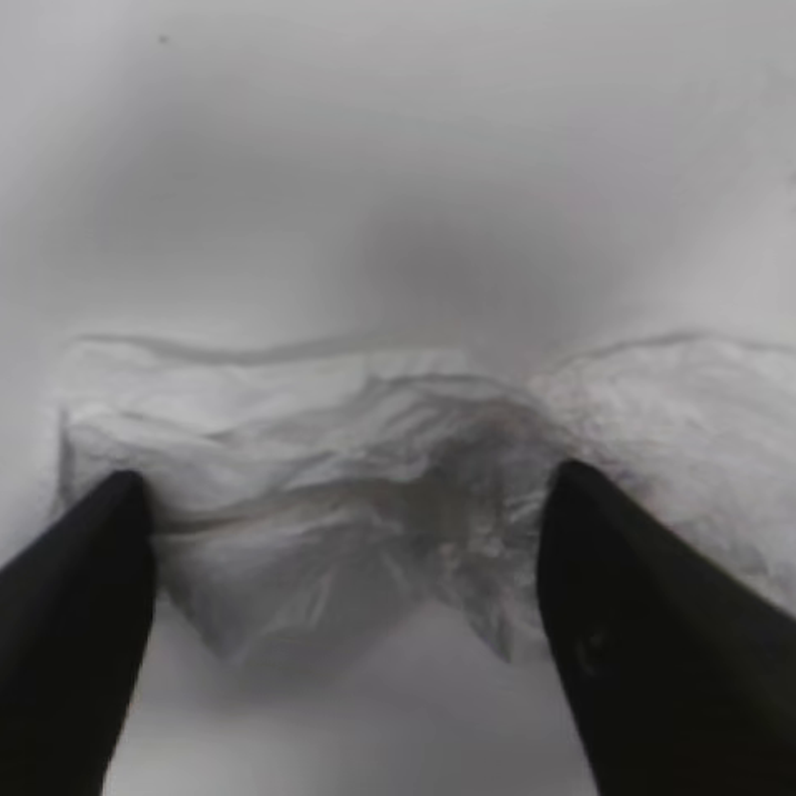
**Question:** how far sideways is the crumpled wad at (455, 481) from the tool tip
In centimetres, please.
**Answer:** right: 1.5 cm

